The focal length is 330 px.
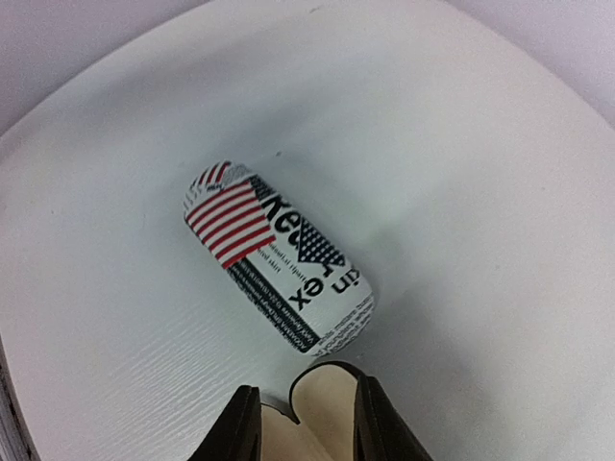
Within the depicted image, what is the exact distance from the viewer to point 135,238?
0.26 meters

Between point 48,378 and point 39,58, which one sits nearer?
point 48,378

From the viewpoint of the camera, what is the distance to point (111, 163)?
0.961 feet

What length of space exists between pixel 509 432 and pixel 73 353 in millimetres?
339

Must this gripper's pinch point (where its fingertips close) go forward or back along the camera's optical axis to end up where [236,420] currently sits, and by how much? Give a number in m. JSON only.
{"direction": "back", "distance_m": 0.023}

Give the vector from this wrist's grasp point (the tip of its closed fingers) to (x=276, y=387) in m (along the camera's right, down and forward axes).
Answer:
(-0.015, 0.051, 0.107)

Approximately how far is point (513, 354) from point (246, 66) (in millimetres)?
376

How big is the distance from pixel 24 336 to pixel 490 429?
1.288ft

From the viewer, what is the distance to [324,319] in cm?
18.3

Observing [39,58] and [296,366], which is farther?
[39,58]

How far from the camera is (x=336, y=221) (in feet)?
0.81

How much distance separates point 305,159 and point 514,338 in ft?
0.72

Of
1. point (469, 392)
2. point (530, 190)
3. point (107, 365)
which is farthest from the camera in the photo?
point (530, 190)

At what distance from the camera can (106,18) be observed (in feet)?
1.19

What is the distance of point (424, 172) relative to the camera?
0.26 metres

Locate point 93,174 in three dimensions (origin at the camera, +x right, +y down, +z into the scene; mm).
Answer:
(-212, -58, 290)

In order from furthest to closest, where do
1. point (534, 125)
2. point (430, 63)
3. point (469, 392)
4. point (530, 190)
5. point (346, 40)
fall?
point (346, 40)
point (430, 63)
point (534, 125)
point (530, 190)
point (469, 392)

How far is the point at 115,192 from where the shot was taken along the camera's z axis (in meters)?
0.28

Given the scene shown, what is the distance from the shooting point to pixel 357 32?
35.5 cm

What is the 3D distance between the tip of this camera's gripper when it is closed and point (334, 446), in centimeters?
10.8

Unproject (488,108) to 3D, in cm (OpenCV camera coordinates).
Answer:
(19.6, -12.8, 29.0)

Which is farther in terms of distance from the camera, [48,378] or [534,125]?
[534,125]

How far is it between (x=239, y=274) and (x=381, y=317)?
0.324ft

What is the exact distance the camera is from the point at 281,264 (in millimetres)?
196

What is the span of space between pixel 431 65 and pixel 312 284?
0.29m

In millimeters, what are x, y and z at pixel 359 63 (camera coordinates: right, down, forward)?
(65, -183, 326)

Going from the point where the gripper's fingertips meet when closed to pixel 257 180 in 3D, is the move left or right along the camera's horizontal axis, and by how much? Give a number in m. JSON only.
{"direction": "left", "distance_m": 0.030}
